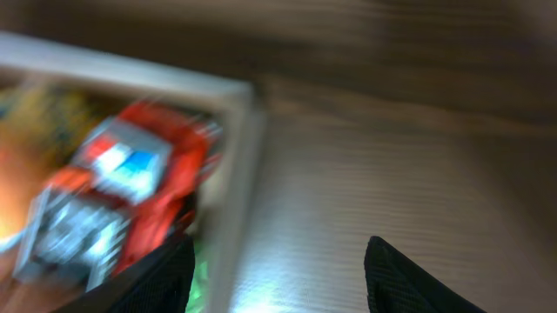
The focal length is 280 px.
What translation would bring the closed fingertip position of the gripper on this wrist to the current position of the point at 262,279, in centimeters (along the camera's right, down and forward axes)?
(-1.0, 5.7, 11.3)

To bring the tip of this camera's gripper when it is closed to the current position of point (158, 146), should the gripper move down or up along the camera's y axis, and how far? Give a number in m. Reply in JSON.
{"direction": "up", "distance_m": 0.039}

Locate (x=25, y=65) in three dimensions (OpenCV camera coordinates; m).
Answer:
(-0.188, -0.067, 0.210)

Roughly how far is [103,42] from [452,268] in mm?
304

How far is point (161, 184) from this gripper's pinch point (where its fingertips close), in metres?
0.08

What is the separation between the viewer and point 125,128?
151 millimetres

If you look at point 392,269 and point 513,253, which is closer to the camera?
point 392,269

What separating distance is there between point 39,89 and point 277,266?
18.8 cm

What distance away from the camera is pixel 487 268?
0.656 feet

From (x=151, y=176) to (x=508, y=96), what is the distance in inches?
9.35

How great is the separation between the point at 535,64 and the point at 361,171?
0.462 ft

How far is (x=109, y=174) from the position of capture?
13.9cm

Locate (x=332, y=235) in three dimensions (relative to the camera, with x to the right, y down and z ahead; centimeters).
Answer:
(4.1, 5.8, 20.5)

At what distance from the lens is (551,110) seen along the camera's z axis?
19.5 centimetres

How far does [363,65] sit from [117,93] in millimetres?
180

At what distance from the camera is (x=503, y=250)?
0.653 feet

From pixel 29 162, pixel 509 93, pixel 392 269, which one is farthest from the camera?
pixel 509 93

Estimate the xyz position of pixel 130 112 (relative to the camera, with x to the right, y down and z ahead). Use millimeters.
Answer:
(-83, -24, 160)

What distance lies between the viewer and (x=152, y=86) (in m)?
0.21

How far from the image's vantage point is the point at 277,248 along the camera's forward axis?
207 mm

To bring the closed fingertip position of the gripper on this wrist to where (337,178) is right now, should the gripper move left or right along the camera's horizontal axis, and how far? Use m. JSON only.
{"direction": "right", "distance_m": 0.044}

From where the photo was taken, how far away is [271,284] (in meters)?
0.21

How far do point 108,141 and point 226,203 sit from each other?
9.1 centimetres

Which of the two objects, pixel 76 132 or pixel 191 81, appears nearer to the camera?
pixel 76 132

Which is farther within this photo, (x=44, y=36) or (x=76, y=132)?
(x=44, y=36)

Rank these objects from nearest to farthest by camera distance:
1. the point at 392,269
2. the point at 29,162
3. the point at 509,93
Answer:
the point at 392,269 < the point at 29,162 < the point at 509,93

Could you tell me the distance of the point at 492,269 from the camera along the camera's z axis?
20.0cm
